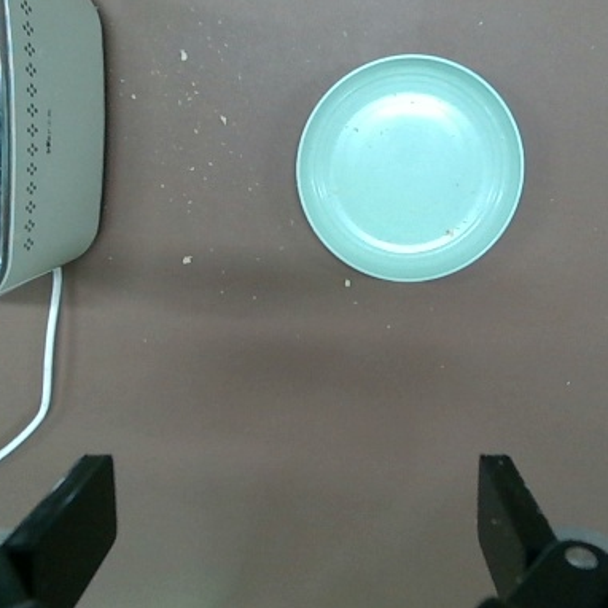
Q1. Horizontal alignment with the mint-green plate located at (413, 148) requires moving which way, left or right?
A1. Right.

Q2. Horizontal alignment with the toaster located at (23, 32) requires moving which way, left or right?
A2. Left.

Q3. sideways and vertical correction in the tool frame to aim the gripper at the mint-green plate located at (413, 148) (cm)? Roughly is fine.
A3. Right 8cm; up 10cm.

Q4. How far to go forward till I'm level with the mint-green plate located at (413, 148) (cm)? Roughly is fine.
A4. 40cm.

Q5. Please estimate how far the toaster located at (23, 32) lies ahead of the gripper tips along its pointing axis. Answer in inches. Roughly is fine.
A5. 10in.

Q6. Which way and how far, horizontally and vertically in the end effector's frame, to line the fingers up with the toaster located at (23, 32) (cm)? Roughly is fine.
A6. Left 19cm; up 17cm.

